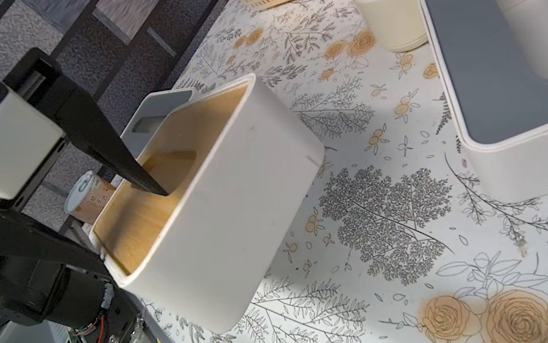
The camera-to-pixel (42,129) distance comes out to 13.2 centimeters.
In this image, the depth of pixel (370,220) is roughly 29.6 centimeters.
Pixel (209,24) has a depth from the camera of 86.0 centimeters.
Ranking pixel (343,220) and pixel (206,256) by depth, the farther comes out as pixel (343,220).
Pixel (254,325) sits 31.7 centimeters from the camera.
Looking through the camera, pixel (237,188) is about 17.7 centimeters away.
